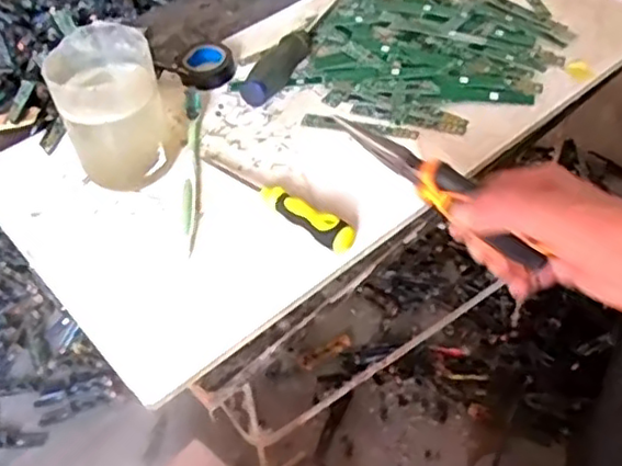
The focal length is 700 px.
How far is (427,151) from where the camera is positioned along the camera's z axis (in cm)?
56.9

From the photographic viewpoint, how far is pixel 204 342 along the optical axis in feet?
1.513

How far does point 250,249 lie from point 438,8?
0.321 meters

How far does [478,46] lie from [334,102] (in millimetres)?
140

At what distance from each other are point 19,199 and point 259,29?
283 millimetres

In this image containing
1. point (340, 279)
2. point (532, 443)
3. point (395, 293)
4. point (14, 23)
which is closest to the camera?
point (340, 279)

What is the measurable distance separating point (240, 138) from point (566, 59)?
0.298 meters

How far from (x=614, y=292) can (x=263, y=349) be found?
0.715ft

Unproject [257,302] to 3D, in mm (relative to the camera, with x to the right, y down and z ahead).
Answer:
(-37, 47, 479)

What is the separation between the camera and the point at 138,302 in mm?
482

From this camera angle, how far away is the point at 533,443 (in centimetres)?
84.1

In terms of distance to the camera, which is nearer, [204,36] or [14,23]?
[204,36]

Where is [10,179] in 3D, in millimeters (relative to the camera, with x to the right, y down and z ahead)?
(-240, -43, 561)

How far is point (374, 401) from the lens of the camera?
2.953ft

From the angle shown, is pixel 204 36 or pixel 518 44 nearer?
pixel 518 44

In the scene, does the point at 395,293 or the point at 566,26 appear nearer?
the point at 566,26

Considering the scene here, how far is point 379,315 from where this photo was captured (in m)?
0.986

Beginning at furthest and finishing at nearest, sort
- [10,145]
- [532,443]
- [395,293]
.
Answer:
[395,293] > [532,443] > [10,145]

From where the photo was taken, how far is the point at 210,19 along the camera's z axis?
72.1 centimetres

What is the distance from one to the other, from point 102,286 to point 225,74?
24.2 cm

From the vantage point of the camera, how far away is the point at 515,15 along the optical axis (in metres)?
0.659

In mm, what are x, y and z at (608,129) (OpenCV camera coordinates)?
(483, -168, 1136)

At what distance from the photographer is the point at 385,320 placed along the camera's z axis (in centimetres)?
97.8
